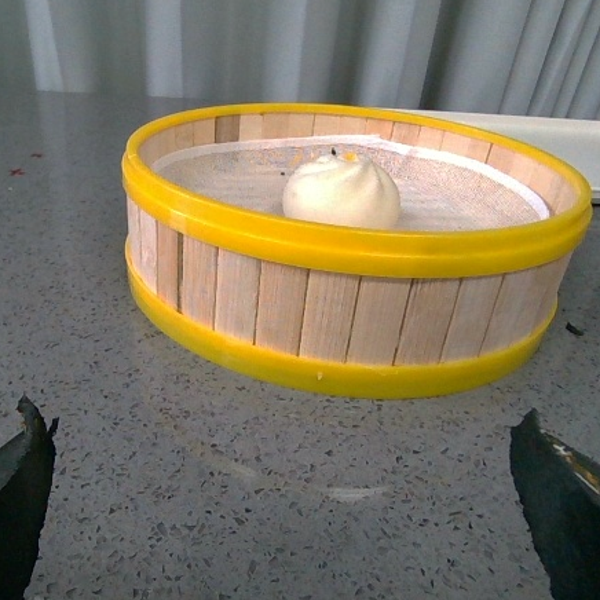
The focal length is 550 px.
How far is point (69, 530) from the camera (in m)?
0.157
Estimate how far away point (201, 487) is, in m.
0.172
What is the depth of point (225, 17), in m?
0.690
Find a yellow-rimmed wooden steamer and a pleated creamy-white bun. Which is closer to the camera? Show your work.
Yellow-rimmed wooden steamer: at (339, 313), depth ≈ 19.4 cm
Pleated creamy-white bun: at (341, 191), depth ≈ 24.9 cm
Depths: 19.4 < 24.9
Answer: yellow-rimmed wooden steamer
